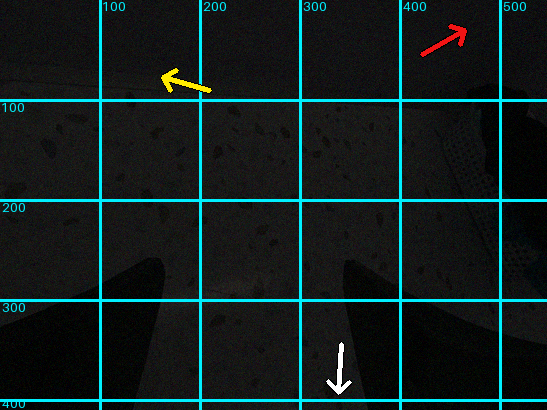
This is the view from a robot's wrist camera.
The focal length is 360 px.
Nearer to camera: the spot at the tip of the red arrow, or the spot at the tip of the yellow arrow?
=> The spot at the tip of the yellow arrow
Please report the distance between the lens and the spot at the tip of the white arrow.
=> 40.5 cm
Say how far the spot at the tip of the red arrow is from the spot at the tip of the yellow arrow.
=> 44.9 cm
